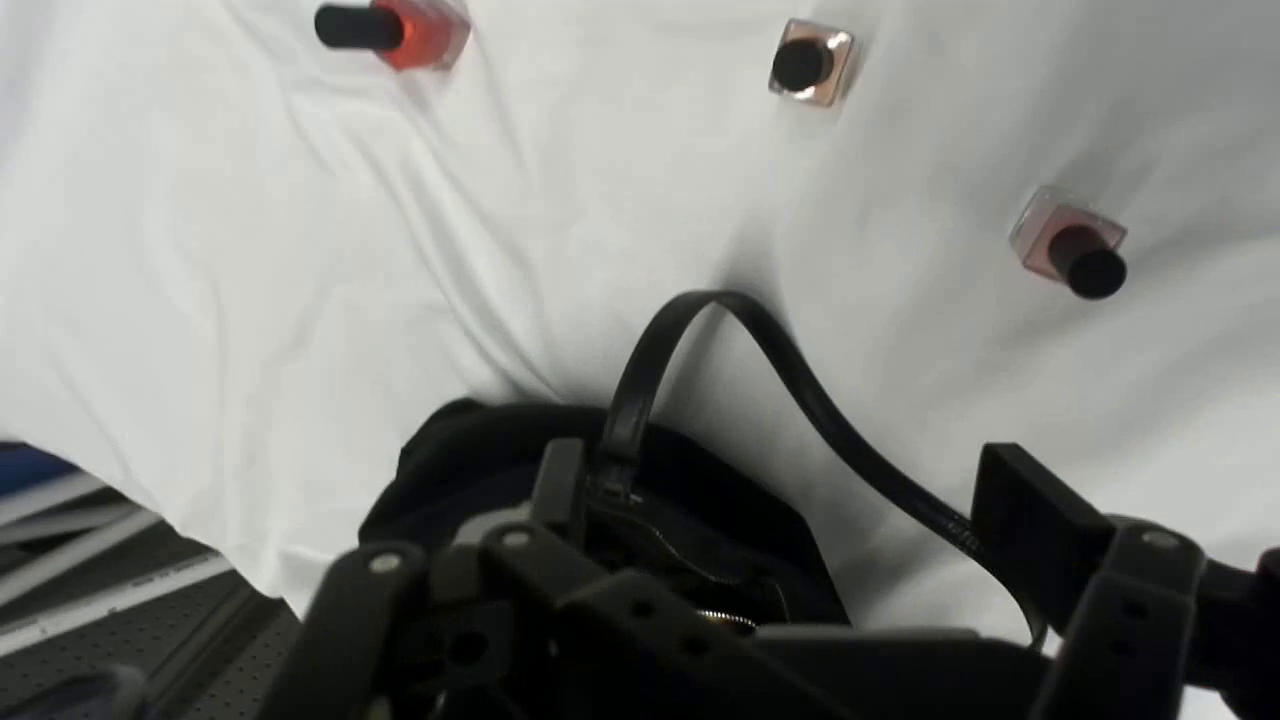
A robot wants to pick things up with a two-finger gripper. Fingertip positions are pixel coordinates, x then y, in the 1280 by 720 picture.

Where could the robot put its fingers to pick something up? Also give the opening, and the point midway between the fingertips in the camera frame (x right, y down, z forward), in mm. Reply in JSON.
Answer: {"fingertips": [[1032, 291], [1126, 210]], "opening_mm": 40, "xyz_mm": [160, -41, 271]}

